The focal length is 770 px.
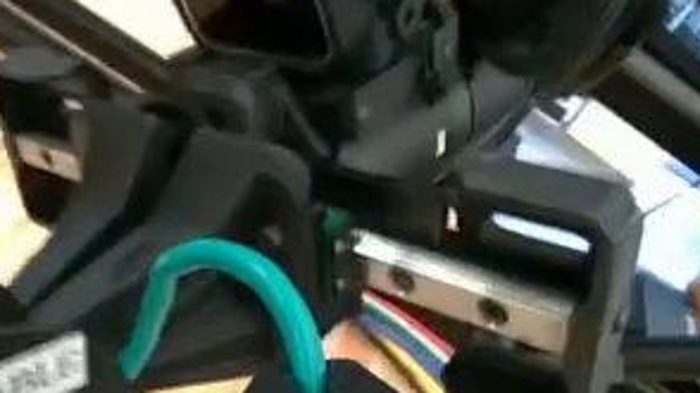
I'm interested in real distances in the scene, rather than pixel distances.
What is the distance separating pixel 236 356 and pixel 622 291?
8.0cm

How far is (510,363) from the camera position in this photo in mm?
171

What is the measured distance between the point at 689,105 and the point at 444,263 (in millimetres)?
690

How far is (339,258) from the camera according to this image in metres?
0.170

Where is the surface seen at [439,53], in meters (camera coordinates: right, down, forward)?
(0.021, -0.036, 0.206)

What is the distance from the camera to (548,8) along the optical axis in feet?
0.710

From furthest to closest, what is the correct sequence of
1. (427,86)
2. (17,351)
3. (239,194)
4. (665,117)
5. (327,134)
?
(665,117), (427,86), (327,134), (239,194), (17,351)

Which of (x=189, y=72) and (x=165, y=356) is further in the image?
(x=189, y=72)

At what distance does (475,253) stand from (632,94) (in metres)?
0.684

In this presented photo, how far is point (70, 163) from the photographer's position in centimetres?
21.5

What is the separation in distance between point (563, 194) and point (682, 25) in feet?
2.437

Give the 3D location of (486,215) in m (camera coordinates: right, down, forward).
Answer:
(0.027, 0.004, 0.162)

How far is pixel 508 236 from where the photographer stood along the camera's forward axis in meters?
0.159

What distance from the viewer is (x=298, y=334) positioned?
0.344 feet

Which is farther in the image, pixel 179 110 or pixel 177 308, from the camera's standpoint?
pixel 179 110

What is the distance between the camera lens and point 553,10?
0.713 feet

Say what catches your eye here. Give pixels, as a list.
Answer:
- thin green cord [284, 306]

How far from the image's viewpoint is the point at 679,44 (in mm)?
797
